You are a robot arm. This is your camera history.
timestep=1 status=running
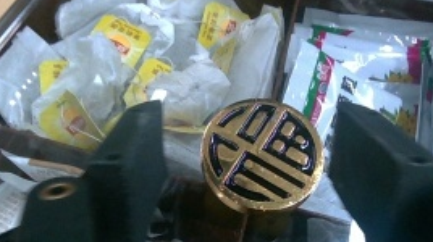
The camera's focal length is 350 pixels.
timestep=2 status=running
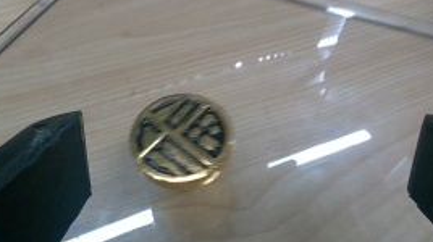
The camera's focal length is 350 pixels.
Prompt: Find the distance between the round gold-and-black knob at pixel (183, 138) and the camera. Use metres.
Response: 0.109 m

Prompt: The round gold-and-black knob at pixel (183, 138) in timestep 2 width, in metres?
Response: 0.031 m

